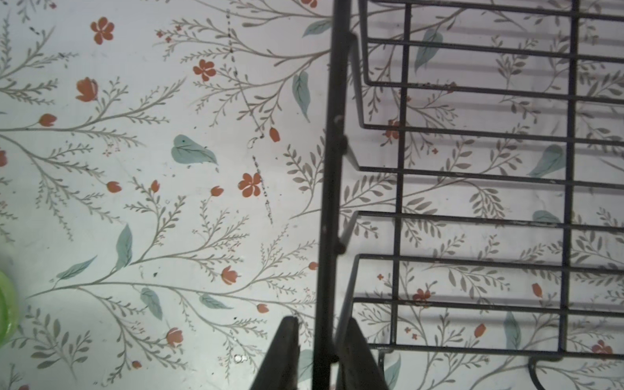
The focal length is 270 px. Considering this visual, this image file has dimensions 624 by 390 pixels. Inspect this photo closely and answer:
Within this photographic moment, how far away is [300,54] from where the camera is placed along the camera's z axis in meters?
0.183

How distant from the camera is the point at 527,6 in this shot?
7.25 inches

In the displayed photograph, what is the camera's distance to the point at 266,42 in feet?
0.599

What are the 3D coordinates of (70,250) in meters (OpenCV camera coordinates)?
(-0.164, 0.035, 0.186)

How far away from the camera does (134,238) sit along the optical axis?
18.6cm

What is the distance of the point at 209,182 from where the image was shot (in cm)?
18.5

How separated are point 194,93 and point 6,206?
0.144 metres

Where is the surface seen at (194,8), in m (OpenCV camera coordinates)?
(-0.082, -0.123, 0.181)

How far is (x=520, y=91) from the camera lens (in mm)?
184

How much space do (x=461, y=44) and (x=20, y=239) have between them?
0.332 m

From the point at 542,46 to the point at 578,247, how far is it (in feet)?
0.462

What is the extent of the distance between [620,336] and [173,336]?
1.052ft

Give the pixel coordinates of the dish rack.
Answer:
(329,156)

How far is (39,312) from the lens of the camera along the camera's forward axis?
187 mm

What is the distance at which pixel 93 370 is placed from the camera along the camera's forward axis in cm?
18.8
